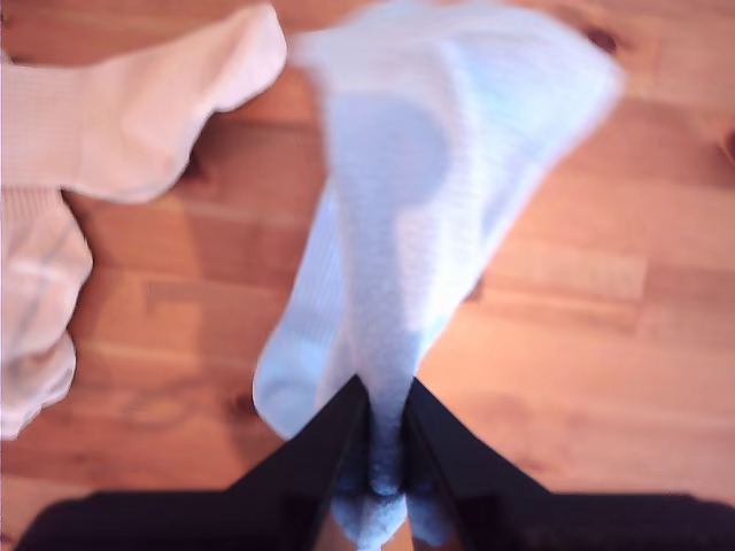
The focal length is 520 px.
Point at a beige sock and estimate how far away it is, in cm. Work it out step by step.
Pixel: (118, 121)
Endpoints: (130, 54), (163, 191)
Apparent size = √((163 − 130)² + (191 − 54)²) = 141 px
True size ≈ 7.5 cm
Distance = focal length × true size ÷ apparent size = 520 × 7.5 ÷ 141 = 27.7 cm
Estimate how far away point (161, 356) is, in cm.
31.6
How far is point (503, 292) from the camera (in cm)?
31.2
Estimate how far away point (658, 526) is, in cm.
5.3
